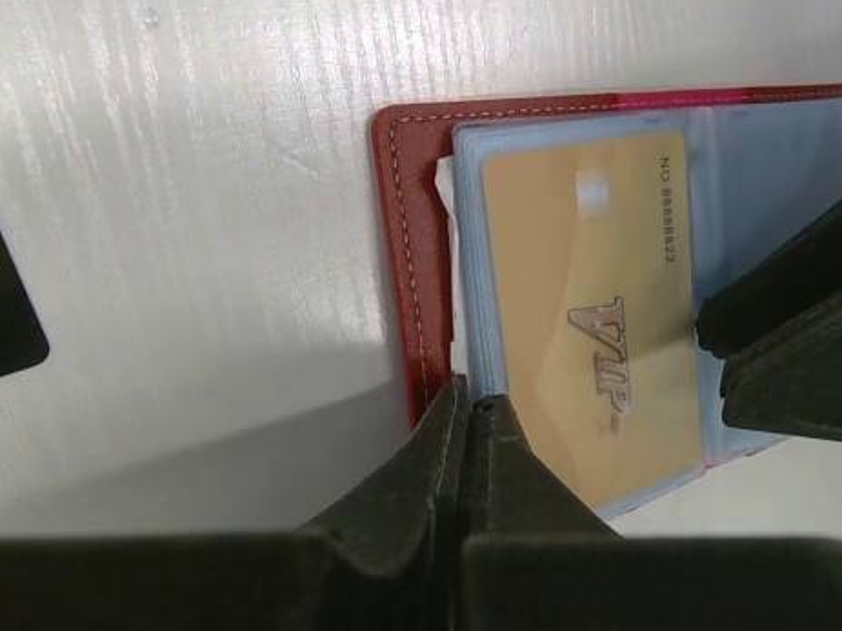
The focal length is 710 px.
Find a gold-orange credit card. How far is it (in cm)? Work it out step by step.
Location: (588, 217)
Endpoints: (581, 145), (624, 497)
Apparent size = sqrt((624 - 581)^2 + (497 - 145)^2) = 355 px
Physical size ≈ 8.4 cm
Distance from the camera = focal length * physical size / apparent size = 710 * 8.4 / 355 = 16.8 cm
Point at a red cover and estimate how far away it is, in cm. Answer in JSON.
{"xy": [410, 131], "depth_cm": 14.0}
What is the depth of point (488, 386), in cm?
14.9
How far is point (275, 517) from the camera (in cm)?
14.0
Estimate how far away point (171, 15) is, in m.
0.117
